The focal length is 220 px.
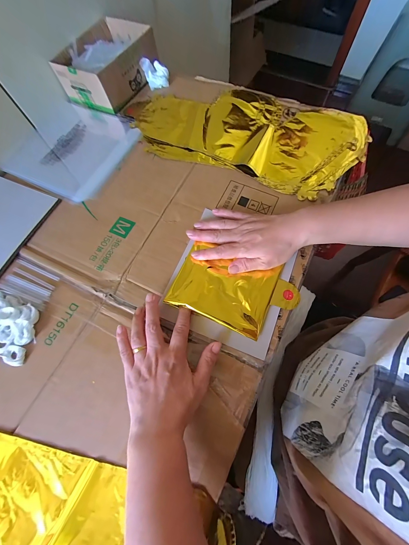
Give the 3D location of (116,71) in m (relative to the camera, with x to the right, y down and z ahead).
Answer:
(-0.172, -0.393, 0.453)

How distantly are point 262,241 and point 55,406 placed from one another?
343 millimetres

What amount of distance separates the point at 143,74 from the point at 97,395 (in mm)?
629

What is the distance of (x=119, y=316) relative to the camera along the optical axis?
1.061ft

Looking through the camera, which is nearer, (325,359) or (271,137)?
(325,359)

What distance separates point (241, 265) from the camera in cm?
32.4

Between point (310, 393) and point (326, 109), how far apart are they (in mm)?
534

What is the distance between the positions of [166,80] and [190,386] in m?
0.620

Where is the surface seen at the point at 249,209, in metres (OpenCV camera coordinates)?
(0.076, -0.106, 0.377)

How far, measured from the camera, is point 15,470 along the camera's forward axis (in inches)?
10.24

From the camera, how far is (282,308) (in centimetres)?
31.5

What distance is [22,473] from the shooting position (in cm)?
25.9

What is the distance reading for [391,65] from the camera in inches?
52.04

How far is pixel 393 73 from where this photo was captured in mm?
1369

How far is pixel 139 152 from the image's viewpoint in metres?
0.439

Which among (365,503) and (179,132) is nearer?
(365,503)

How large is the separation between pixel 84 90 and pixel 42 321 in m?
0.465

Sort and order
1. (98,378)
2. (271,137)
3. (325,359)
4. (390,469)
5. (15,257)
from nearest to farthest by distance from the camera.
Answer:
1. (390,469)
2. (98,378)
3. (325,359)
4. (15,257)
5. (271,137)

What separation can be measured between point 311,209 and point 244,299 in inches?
6.29

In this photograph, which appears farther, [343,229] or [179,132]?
[179,132]

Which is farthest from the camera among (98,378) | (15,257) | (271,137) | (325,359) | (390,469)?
(271,137)

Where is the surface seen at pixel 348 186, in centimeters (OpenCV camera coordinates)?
(46.0, -27.2, 70.3)

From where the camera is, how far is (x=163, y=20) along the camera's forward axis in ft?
3.552
